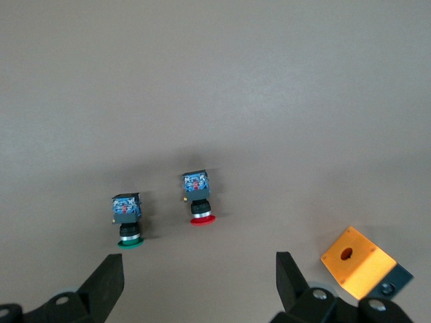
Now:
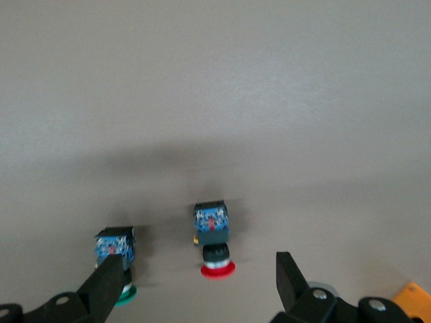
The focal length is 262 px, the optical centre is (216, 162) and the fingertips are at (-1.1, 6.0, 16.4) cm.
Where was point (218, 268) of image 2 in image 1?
[202, 217]
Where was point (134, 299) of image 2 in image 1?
[142, 245]
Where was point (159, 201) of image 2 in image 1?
[157, 172]
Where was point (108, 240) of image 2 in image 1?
[121, 200]
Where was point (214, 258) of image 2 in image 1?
[199, 210]
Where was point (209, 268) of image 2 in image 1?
[195, 218]
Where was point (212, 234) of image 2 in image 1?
[196, 193]
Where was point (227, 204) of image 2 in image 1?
[208, 172]
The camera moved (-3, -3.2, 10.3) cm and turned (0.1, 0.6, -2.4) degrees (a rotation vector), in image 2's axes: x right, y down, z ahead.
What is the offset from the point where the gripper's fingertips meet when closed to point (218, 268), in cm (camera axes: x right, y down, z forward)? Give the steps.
Same point in image 1: (202, 217)
Lens distortion: small
Corrected for the turn = (202, 217) rotated by (-0.1, -0.6, 2.4) degrees = (197, 217)
Disparity in y = 217 − 268 = -51 px
Pixels from centre = 217 − 162 = 55 px
Depth = (focal length × move down − pixels from centre × move ahead) / disparity = (262 × (-3.2) − 55 × 10.3) / (-51) = (-838.4 − 566.5) / (-51) = -1404.9 / (-51) = 27.5 cm
Right of the camera = (x − centre x) × depth / focal length = (218 − 216) × 27.5 / 262 = 0.2 cm
Down from the camera = (y − centre y) × depth / focal length = (268 − 162) × 27.5 / 262 = 11.1 cm
Offset = (right, down, depth) − fingertips = (0.2, 11.1, 27.5) − (-1.1, 6.0, 16.4) = (1.3, 5.1, 11.1) cm
Between the fingers? no
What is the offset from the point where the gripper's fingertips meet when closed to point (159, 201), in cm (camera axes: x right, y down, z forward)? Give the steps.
Same point in image 1: (157, 172)
Lens distortion: small
Corrected for the turn = (157, 172) rotated by (-0.1, -0.6, 2.4) degrees = (154, 170)
Disparity in y = 170 − 201 = -31 px
Pixels from centre = 170 − 162 = 8 px
Depth = (focal length × move down − pixels from centre × move ahead) / disparity = (262 × (-3.2) − 8 × 10.3) / (-31) = (-838.4 − 82.4) / (-31) = -920.8 / (-31) = 29.7 cm
Right of the camera = (x − centre x) × depth / focal length = (159 − 216) × 29.7 / 262 = -6.5 cm
Down from the camera = (y − centre y) × depth / focal length = (201 − 162) × 29.7 / 262 = 4.4 cm
Offset = (right, down, depth) − fingertips = (-6.5, 4.4, 29.7) − (-1.1, 6.0, 16.4) = (-5.4, -1.6, 13.3) cm
Between the fingers? no
